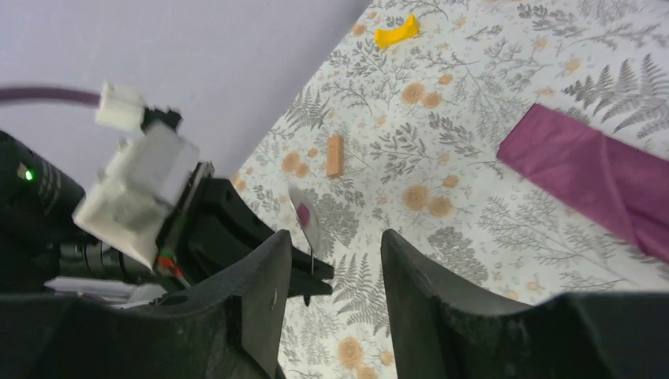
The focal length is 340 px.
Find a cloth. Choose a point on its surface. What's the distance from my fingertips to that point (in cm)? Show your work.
Where the fingertips would meet: pixel (335, 235), depth ≈ 14.9 cm
Cloth: pixel (603, 177), depth ≈ 35.6 cm
Forward = object depth − fingertip depth = 35.6 − 14.9 = 20.7 cm
Right of the fingertips ≈ 28.1 cm
Down from the fingertips ≈ -3.5 cm
Total distance = √(forward² + right² + down²) = √(20.7² + 28.1² + (-3.5)²) = 35.1 cm
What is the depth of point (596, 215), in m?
0.351
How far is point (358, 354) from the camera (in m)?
0.466
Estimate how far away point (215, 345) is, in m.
0.061
